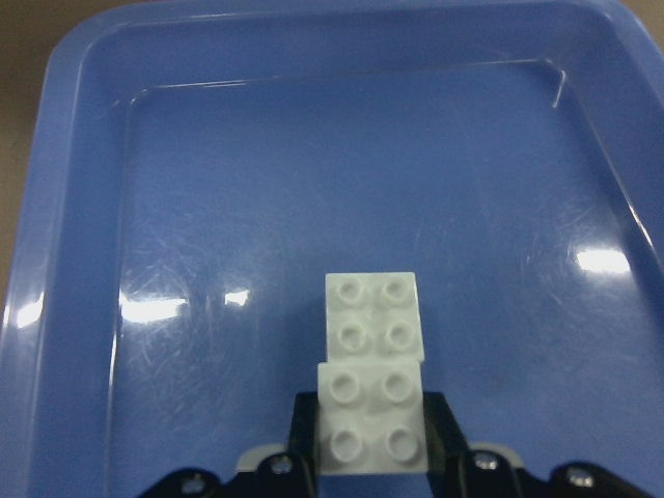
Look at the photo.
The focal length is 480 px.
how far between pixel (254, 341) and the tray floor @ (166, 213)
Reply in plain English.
A straight line from pixel (254, 341) to the tray floor @ (166, 213) would be 2.7 inches long.
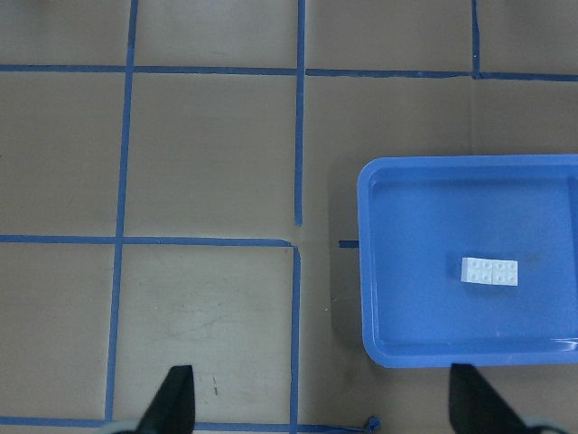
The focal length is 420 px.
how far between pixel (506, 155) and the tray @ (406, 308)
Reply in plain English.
A straight line from pixel (506, 155) to the tray @ (406, 308) would be 9.9 inches long.
